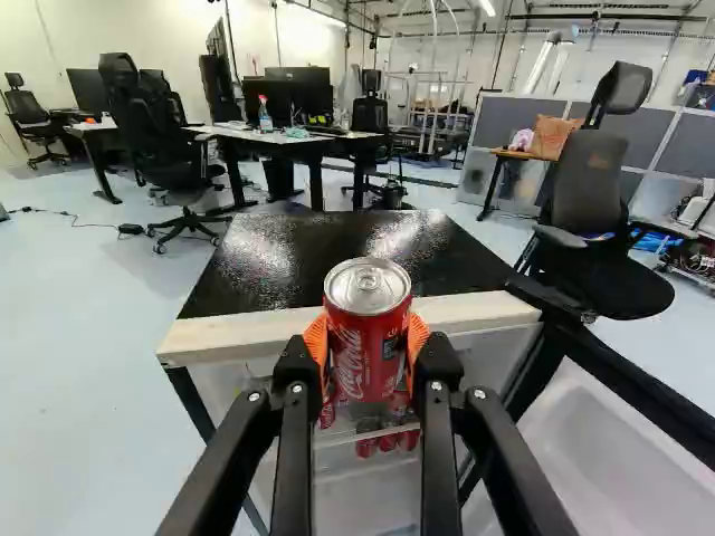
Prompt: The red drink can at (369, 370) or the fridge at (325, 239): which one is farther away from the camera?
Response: fridge

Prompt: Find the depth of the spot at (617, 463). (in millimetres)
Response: 273

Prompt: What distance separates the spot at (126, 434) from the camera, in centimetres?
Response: 90.5

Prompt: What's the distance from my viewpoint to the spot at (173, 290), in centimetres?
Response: 160.7

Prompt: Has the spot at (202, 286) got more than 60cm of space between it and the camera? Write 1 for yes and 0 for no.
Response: 0

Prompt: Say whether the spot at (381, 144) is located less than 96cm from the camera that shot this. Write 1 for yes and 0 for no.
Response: 0

